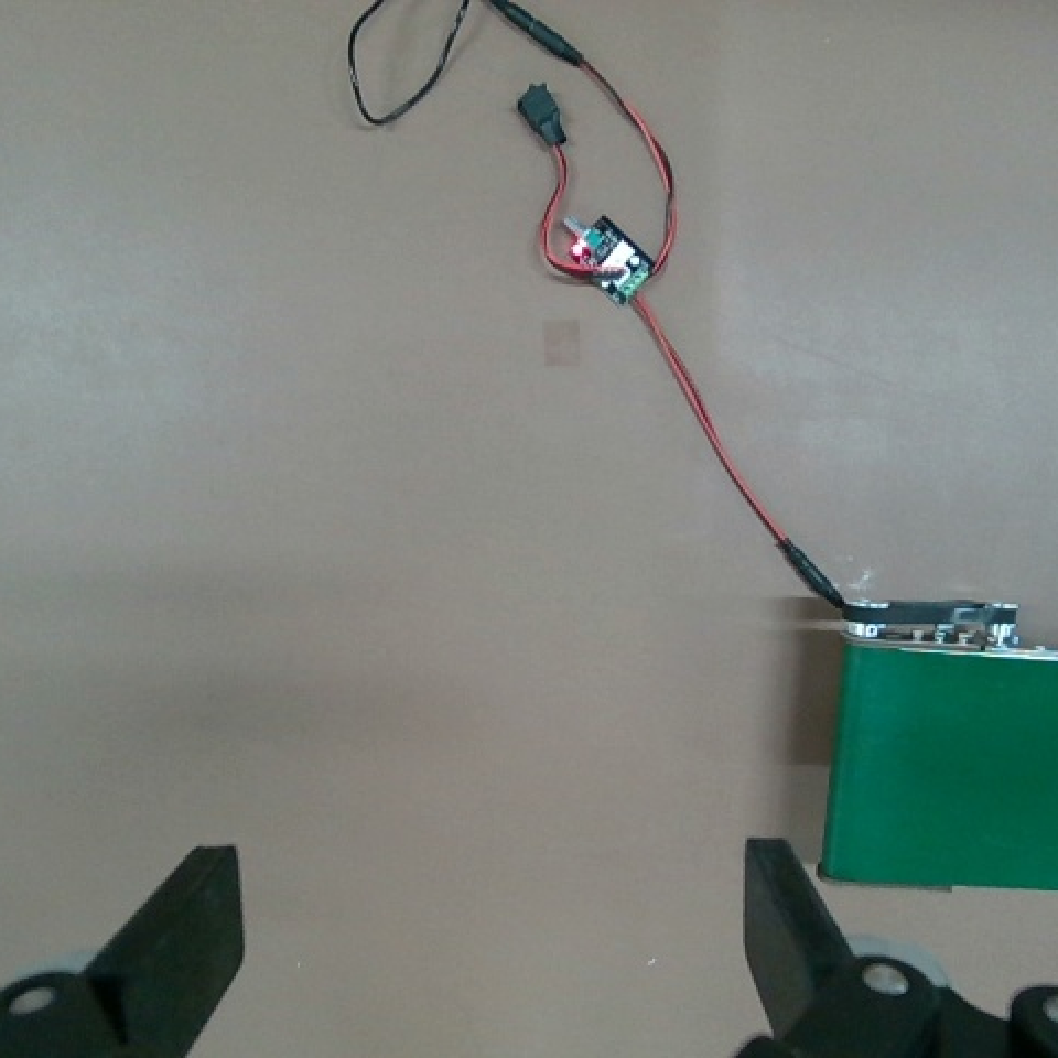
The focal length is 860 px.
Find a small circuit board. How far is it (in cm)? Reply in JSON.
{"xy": [600, 247], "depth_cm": 55.3}
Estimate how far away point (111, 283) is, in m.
0.556
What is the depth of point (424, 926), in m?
0.602
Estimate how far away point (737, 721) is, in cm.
59.2
